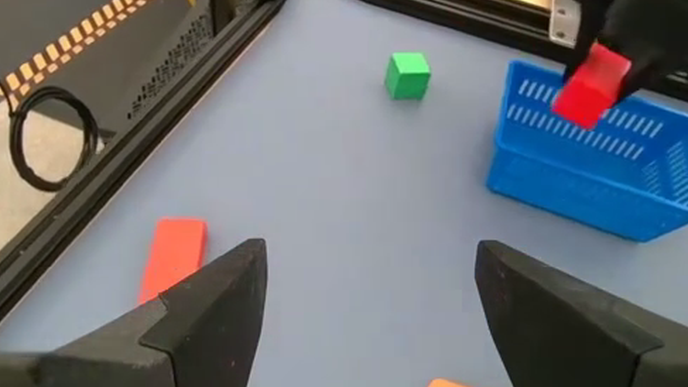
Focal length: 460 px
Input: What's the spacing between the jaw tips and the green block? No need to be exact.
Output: Roughly 13 inches.
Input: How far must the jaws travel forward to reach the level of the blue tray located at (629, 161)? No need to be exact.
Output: 11 inches more.
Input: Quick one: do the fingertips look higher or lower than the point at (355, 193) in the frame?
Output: The fingertips are lower in the frame.
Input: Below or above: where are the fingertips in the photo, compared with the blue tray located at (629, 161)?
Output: In the photo, the fingertips are below the blue tray located at (629, 161).
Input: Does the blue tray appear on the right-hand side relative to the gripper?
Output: Yes
